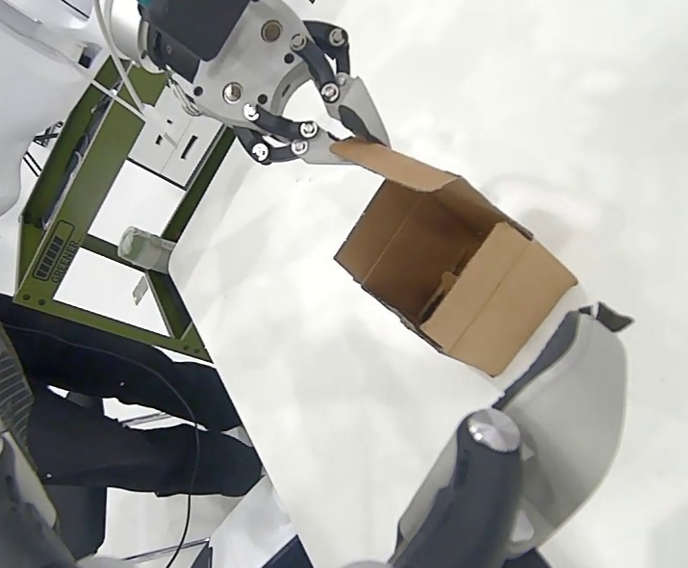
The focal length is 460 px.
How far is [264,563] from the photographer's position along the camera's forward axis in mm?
709

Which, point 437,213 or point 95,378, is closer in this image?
point 437,213

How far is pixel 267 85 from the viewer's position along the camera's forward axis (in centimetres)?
25.4

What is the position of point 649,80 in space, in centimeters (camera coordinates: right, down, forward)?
(20.0, -13.5, 33.2)

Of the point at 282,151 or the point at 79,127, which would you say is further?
the point at 79,127

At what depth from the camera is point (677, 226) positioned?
298 millimetres

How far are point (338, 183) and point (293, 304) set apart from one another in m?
0.14

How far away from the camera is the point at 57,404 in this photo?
0.75 m

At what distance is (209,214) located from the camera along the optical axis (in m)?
0.71

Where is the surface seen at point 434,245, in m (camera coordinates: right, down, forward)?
(0.062, -0.028, 0.354)

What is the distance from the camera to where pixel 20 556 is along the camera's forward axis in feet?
0.18

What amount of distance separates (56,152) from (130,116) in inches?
13.39

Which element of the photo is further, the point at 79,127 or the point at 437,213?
the point at 79,127

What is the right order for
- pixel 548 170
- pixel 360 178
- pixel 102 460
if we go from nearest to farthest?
pixel 548 170 < pixel 360 178 < pixel 102 460

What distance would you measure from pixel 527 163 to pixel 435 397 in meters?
0.19

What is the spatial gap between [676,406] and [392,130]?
1.100 ft

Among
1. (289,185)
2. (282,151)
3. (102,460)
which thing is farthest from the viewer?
(102,460)

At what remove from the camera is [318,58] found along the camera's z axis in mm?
254

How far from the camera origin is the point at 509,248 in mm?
280

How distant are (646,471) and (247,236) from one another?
484mm

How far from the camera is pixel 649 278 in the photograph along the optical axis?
30.0 centimetres

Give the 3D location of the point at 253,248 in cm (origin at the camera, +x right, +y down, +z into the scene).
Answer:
(-12.3, -4.8, 59.7)

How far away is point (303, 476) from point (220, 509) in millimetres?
994
